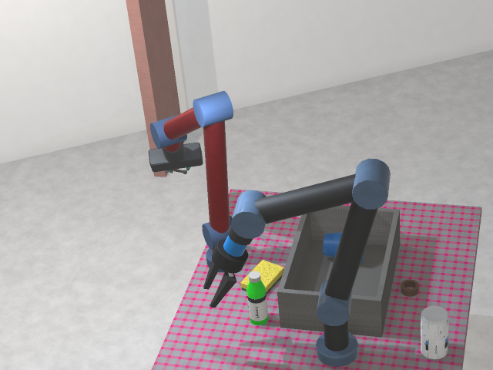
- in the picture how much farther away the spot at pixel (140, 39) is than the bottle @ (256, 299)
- 1.60 m
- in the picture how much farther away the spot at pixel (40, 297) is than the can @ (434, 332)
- 1.55 m
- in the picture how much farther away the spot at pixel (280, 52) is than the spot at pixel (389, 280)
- 2.24 m
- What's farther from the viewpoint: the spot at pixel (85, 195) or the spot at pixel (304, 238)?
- the spot at pixel (85, 195)
